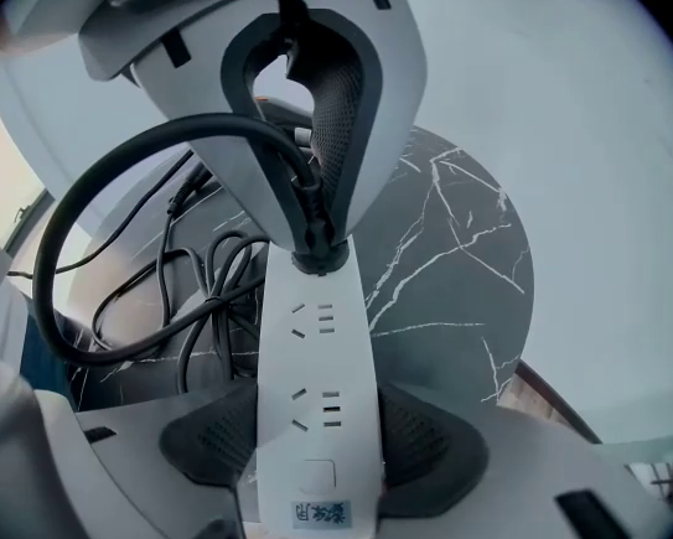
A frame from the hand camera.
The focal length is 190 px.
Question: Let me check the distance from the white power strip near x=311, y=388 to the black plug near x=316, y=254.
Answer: 65 mm.

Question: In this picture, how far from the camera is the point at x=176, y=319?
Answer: 119 mm.

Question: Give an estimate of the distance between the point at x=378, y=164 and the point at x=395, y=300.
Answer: 90 mm.

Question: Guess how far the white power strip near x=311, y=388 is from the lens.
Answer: 75 mm.

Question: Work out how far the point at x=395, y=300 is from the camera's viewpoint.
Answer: 127 mm.

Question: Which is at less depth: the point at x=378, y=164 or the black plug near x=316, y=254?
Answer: The point at x=378, y=164.

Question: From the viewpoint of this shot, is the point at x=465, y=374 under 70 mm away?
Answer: No.

